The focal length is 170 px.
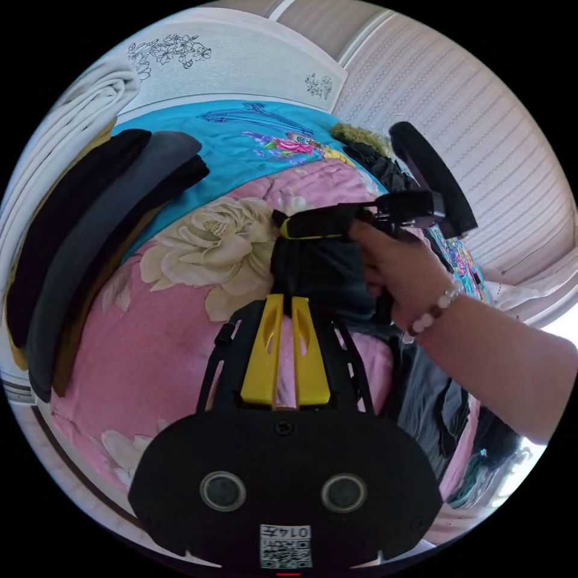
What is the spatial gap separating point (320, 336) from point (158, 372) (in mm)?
137

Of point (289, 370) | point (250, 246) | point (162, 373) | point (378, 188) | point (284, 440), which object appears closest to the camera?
point (284, 440)

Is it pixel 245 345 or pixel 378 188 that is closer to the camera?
pixel 245 345

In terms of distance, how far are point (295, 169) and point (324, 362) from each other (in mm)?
416

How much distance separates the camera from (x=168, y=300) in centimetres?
13.5

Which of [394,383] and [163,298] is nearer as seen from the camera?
[163,298]

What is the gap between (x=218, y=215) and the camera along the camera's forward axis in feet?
0.677

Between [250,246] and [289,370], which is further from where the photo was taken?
[250,246]

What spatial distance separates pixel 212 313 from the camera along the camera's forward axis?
0.150 meters

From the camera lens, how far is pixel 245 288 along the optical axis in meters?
0.177

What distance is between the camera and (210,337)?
0.458 feet

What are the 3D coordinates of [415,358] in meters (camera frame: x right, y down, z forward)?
(0.189, 0.101, 0.210)

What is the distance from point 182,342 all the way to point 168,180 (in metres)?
0.205

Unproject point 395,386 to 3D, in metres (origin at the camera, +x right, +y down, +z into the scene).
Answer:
(0.148, 0.133, 0.195)

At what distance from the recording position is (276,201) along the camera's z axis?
0.259 meters

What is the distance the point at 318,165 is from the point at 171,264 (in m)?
0.436

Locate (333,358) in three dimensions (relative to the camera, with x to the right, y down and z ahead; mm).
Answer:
(19, 31, 75)

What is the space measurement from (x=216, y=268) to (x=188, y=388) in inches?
4.79

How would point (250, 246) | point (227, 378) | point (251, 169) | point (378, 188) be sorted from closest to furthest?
point (227, 378) < point (250, 246) < point (251, 169) < point (378, 188)

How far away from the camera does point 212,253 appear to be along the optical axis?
0.586 feet

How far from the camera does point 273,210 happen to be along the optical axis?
245 mm

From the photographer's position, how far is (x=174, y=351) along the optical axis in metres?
0.120

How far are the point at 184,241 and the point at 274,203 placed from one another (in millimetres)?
157
